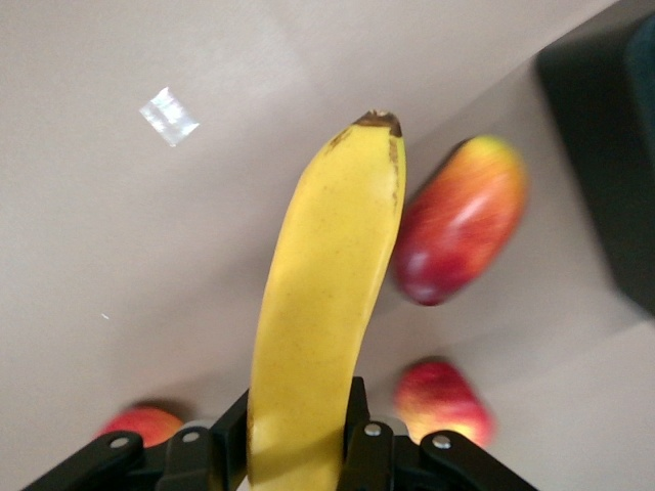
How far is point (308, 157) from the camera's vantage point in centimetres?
27.6

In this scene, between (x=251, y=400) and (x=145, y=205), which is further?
(x=145, y=205)

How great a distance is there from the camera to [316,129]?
26.9cm

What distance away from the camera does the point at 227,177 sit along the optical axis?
0.905ft

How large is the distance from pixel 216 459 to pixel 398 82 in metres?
0.245

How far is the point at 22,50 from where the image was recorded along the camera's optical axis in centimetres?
23.8

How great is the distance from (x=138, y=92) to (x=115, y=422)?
25.1cm

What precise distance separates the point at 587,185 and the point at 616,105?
0.089m

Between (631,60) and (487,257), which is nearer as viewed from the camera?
(631,60)

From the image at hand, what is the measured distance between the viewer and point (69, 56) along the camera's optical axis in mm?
241

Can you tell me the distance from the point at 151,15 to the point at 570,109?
266 millimetres

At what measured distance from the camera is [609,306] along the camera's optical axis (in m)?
0.344

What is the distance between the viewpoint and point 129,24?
0.238m

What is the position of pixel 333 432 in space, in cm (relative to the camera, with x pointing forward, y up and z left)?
(12.0, -5.5, -0.1)

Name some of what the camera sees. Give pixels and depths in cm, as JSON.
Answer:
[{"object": "banana", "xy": [324, 306], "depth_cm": 11.4}]

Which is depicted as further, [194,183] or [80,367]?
[80,367]

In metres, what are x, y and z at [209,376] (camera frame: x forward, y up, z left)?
(0.334, -0.107, 0.103)

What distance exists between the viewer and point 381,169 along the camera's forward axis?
0.113 meters
